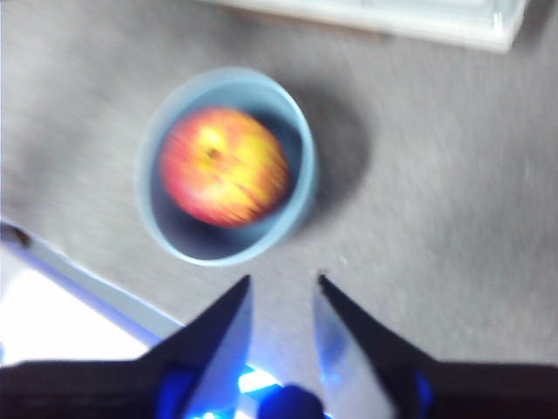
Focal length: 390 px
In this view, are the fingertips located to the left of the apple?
No

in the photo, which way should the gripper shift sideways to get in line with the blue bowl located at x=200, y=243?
Left

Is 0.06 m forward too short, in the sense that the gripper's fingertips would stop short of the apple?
Yes

